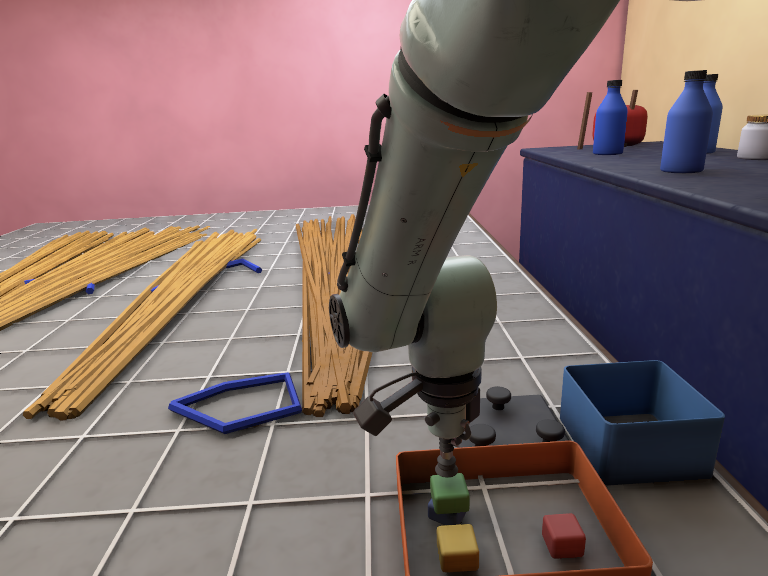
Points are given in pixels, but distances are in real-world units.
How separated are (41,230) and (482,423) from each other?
2247mm

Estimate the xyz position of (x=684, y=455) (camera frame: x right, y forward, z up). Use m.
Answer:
(0.350, 0.590, -0.195)

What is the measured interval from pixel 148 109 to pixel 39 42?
0.542 m

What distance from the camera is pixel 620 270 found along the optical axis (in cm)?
123.7

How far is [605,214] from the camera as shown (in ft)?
4.260

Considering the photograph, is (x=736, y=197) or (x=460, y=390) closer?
(x=460, y=390)

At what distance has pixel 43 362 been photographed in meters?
0.984

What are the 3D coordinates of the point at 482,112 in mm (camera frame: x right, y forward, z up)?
(45, 229, 79)

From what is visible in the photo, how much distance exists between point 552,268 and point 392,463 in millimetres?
1223

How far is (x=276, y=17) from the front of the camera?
2361mm

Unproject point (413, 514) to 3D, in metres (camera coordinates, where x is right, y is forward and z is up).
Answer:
(0.033, 0.573, -0.257)

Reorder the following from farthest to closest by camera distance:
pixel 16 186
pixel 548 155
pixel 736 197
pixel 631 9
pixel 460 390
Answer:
pixel 16 186
pixel 631 9
pixel 548 155
pixel 736 197
pixel 460 390

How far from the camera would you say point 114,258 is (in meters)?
1.617

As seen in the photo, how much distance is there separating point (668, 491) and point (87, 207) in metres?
2.838

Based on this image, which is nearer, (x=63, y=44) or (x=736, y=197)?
(x=736, y=197)

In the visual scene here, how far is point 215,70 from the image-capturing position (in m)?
2.427

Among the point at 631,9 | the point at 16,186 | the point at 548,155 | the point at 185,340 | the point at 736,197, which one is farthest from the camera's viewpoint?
the point at 16,186

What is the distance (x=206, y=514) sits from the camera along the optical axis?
0.588 m

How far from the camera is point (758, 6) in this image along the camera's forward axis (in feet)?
5.283

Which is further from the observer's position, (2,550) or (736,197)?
(736,197)

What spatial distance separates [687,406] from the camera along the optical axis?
0.647m

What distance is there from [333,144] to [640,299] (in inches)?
71.13

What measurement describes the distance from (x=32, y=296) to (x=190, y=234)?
712 millimetres
